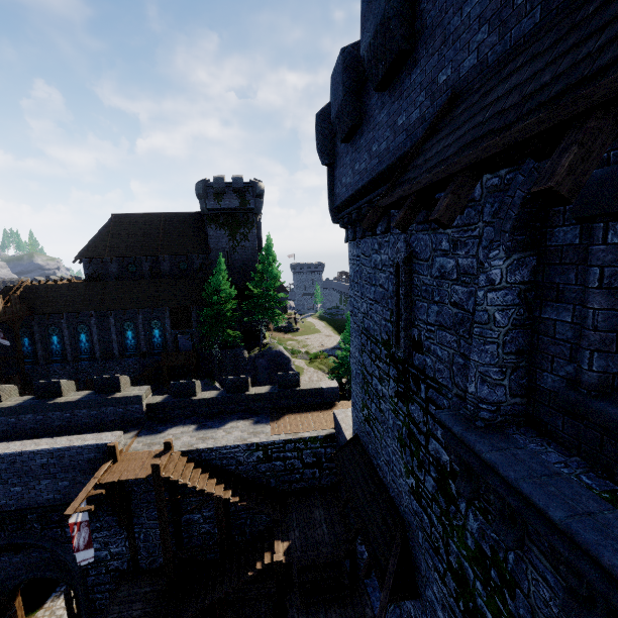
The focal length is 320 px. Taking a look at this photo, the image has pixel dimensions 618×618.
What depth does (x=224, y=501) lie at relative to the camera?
15.3 m

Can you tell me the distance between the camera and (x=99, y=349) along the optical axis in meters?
37.0

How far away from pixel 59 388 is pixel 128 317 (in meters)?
21.5

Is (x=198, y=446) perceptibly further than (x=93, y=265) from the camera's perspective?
No

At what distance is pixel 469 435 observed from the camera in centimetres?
436

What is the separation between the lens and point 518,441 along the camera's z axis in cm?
418

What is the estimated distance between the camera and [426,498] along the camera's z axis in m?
6.89

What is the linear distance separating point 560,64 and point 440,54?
302 centimetres

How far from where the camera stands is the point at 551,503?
10.3 feet

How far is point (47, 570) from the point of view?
15775 millimetres

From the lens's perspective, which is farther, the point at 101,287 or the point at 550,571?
the point at 101,287

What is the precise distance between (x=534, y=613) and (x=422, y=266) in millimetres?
5371

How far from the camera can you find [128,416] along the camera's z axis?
17.5 meters

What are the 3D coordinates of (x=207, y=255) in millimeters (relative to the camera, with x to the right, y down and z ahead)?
(-12512, -6485, 39898)

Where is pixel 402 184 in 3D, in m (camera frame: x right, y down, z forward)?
(1.38, -1.84, 4.82)

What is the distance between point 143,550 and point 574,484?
61.8ft

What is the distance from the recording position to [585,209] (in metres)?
3.51

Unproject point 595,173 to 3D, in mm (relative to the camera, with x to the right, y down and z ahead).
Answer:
(2978, -1408, 3390)

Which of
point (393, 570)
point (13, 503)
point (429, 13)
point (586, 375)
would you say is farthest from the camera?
point (13, 503)

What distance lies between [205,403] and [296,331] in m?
61.2

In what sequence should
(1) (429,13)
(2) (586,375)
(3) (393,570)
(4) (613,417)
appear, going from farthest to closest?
(3) (393,570) > (1) (429,13) > (2) (586,375) > (4) (613,417)

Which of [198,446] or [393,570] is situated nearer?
[393,570]

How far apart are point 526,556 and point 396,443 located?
4298 millimetres
